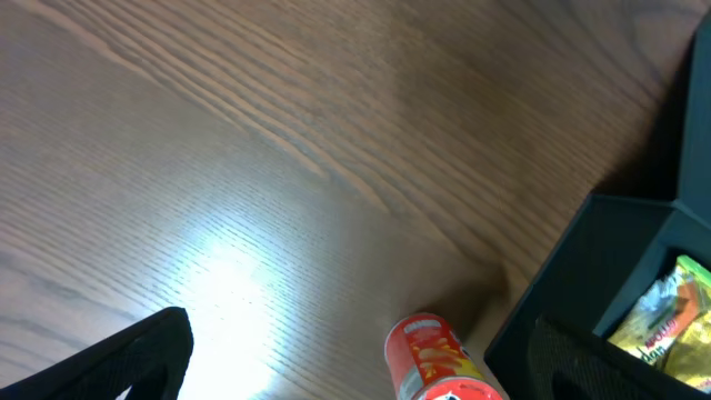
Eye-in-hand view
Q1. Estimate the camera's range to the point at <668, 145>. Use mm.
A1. Somewhere near 320 mm.

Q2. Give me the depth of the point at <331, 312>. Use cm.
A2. Roughly 32.1 cm.

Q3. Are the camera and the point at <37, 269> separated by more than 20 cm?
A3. Yes.

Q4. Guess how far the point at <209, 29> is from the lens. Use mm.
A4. That's 286 mm.

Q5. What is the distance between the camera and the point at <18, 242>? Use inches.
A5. 11.7 in, roughly.

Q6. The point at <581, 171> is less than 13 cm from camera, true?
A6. No.

